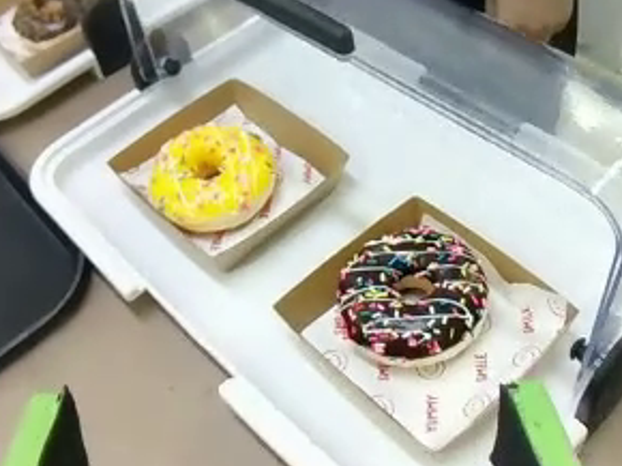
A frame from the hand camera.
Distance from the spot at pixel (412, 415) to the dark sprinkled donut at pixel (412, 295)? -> Between the dark sprinkled donut at pixel (412, 295) and the spot at pixel (412, 415), the distance is 0.075m.
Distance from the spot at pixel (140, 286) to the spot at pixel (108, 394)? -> Between the spot at pixel (108, 394) and the spot at pixel (140, 286), the distance is 0.076m.
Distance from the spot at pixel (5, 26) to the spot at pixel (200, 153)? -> Between the spot at pixel (200, 153) and the spot at pixel (5, 26), the distance is 0.363m.
